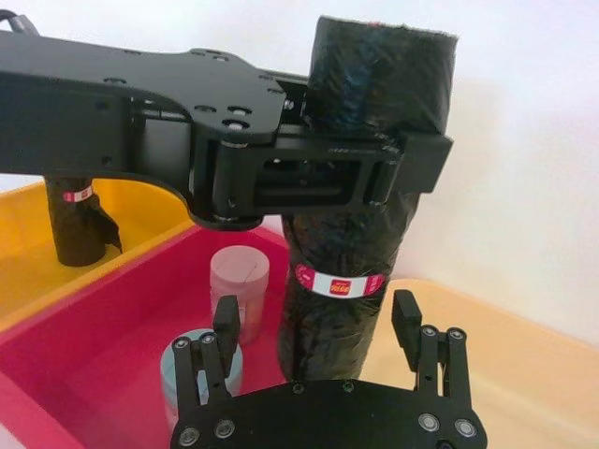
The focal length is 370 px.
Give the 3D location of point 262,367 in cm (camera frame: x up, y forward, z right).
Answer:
(-12.6, 32.4, -3.4)

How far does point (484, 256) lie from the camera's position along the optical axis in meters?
0.309

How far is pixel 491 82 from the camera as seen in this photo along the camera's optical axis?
25.0cm

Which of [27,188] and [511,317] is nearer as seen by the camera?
[511,317]

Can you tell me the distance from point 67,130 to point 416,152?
105 millimetres

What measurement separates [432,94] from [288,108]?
0.058 m

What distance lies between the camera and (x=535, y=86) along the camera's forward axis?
9.35 inches

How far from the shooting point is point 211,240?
39.3 cm

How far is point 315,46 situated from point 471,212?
0.221 meters

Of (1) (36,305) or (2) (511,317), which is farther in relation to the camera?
(2) (511,317)

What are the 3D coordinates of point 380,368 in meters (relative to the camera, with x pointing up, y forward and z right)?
(-0.134, 0.343, 0.074)

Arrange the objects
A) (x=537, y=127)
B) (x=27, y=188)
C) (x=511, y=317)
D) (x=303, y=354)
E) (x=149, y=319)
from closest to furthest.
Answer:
(x=303, y=354) → (x=537, y=127) → (x=511, y=317) → (x=149, y=319) → (x=27, y=188)

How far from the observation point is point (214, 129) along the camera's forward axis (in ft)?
0.288

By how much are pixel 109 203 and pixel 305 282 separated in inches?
16.22

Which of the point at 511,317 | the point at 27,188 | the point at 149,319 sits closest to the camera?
the point at 511,317

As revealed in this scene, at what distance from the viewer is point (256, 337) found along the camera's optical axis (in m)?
0.348

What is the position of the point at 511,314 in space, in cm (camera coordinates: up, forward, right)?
(-7.8, 31.5, 18.2)

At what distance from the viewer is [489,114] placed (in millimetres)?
259

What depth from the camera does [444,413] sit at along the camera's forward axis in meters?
0.090

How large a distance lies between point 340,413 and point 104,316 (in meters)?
0.269

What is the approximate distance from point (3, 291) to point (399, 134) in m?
0.404

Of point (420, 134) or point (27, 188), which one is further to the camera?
point (27, 188)

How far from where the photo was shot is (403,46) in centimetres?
11.3
